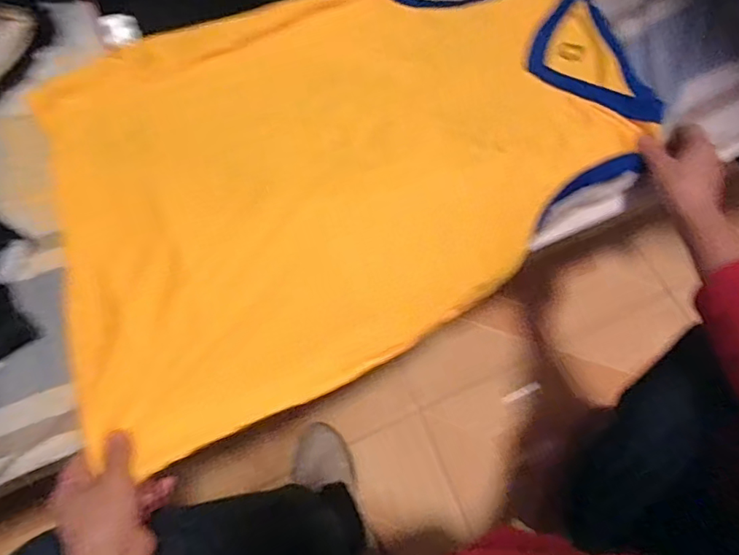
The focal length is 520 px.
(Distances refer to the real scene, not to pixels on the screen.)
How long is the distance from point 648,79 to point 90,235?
1.985ft

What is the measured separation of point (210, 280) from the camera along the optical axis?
548 millimetres

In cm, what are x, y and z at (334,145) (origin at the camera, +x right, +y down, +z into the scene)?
(-3.7, -14.6, 57.6)

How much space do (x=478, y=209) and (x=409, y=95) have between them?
0.507 ft

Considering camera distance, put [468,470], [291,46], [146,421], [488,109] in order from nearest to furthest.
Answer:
[146,421]
[488,109]
[291,46]
[468,470]

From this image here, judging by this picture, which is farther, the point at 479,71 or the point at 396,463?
the point at 396,463

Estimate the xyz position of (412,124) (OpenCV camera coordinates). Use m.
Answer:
(0.049, -0.170, 0.565)

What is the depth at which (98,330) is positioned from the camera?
51.4 cm

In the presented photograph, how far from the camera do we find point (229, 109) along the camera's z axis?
60.2 centimetres

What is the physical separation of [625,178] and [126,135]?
21.35 inches

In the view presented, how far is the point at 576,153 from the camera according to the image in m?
0.513

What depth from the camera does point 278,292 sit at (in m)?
0.564

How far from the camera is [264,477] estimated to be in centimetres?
85.9

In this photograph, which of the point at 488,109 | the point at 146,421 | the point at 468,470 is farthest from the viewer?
the point at 468,470

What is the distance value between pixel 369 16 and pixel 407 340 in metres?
0.393

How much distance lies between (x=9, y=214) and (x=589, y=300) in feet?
2.787

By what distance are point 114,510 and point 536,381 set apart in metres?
0.655

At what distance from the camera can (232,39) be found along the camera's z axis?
0.634 metres

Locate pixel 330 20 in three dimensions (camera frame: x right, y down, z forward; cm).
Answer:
(-4.7, -31.5, 63.0)

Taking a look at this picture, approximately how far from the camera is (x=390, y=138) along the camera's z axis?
56.7cm

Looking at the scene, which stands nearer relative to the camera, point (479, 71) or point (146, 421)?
point (146, 421)

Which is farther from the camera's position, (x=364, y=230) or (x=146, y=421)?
(x=364, y=230)

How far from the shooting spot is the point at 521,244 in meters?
0.526
